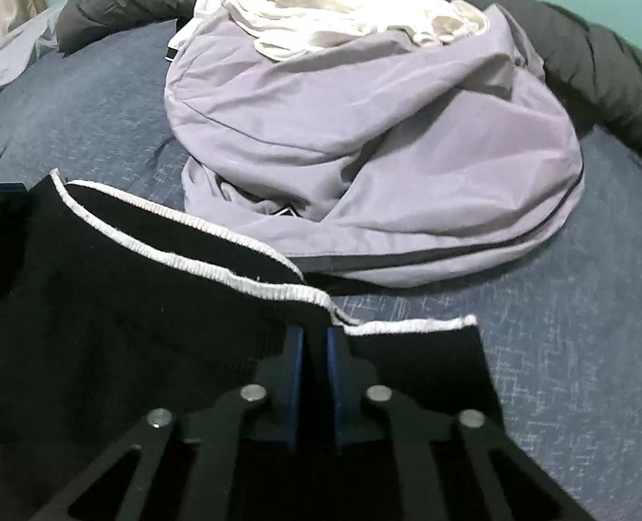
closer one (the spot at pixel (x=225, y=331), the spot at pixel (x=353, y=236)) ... the spot at pixel (x=225, y=331)
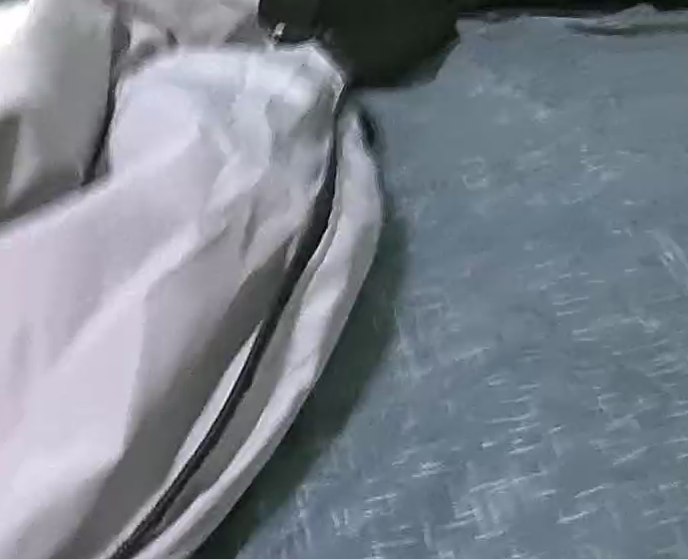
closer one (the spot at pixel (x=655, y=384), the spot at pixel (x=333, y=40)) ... the spot at pixel (x=655, y=384)
